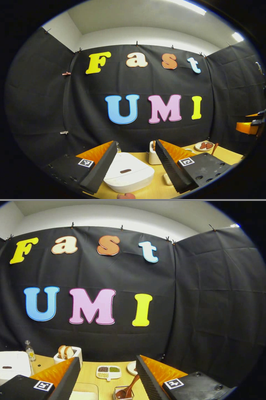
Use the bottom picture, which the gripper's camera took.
Operator: From the camera's point of view, is the bottle at [29, 351] or the spot at [187, 309] farther away?
Robot: spot at [187, 309]
Operator: Relative to the camera, is the small divided dish at [108, 371] nearer than the spot at [40, 291]? Answer yes or no.
Robot: yes
Operator: Let me check the distance from the spot at [187, 309] to the spot at [40, 291]. Measure in centimetres. Just the number.
Robot: 127.8
Operator: Work out how far the bottle at [29, 351] is from the small divided dish at [108, 371]. Measure in centimetres. Just the number.
Robot: 58.1
Operator: distance from camera to the toaster at [78, 354] (centimetres)? Just the number.
Robot: 54.8
